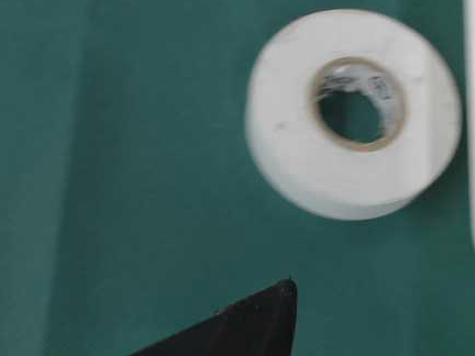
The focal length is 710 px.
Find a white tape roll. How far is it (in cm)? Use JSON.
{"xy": [343, 49], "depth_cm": 26.1}
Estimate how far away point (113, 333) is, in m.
0.243
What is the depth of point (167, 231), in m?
0.254
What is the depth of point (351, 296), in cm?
26.0
